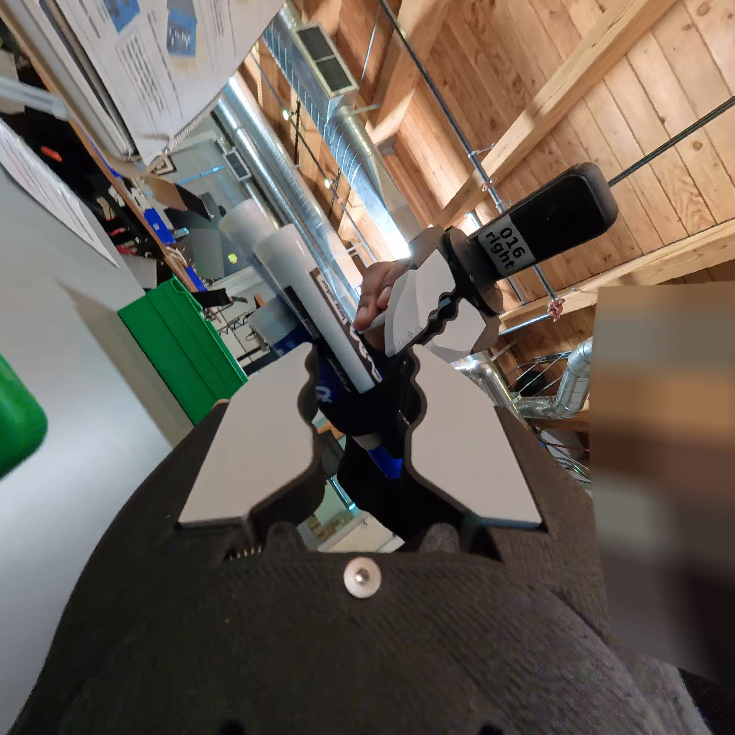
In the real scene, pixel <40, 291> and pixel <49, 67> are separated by 8 inches, point to point.
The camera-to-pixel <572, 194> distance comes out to 7 inches.
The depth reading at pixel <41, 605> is 6 inches.
